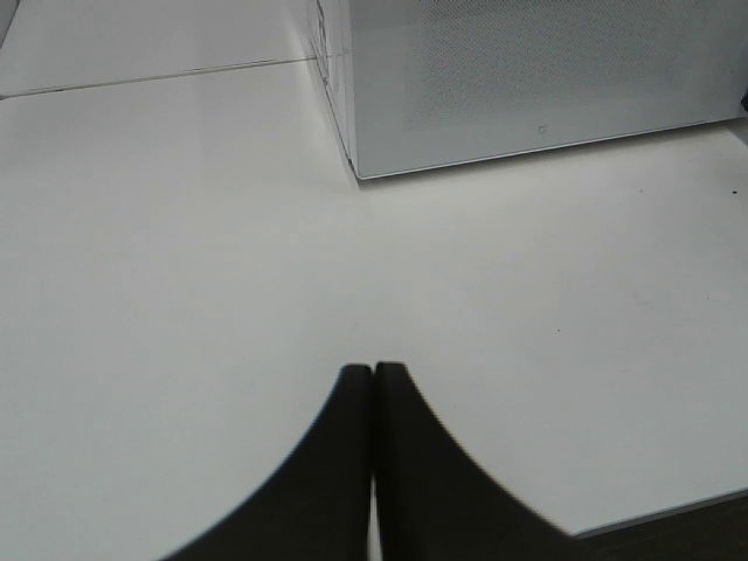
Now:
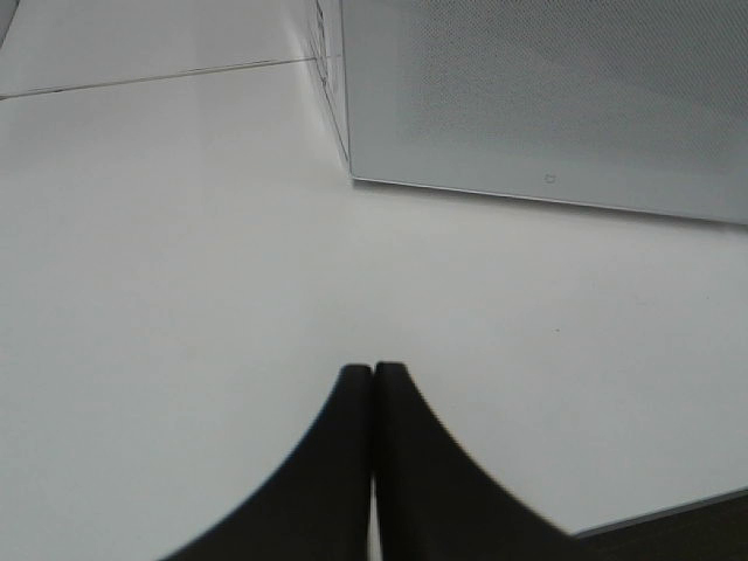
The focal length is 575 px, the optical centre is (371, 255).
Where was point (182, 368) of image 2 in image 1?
[183, 368]
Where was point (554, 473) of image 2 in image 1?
[555, 474]
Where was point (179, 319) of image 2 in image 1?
[180, 319]
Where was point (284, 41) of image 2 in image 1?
[285, 40]
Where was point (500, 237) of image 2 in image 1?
[501, 237]
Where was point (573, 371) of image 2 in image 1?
[574, 371]
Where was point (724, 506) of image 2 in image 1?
[725, 506]
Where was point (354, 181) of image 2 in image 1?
[358, 181]
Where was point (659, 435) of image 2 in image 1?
[661, 435]
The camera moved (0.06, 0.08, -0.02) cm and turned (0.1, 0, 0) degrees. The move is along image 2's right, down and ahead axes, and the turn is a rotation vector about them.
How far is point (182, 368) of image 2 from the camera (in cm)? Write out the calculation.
Same point in image 1: (183, 368)
Lens distortion: small
Corrected for the turn = (183, 368) rotated by (-0.1, 0, 0) degrees = (183, 369)
Parallax in x = 183 - 182 = 1 px, too small to triangulate
Estimated depth ≈ 41.7 cm
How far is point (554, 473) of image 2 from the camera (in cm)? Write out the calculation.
Same point in image 1: (555, 474)
Lens distortion: small
Corrected for the turn = (555, 474) rotated by (-0.1, 0, 0) degrees = (555, 475)
Parallax in y = 475 - 473 = 2 px, too small to triangulate
Estimated depth ≈ 35.6 cm
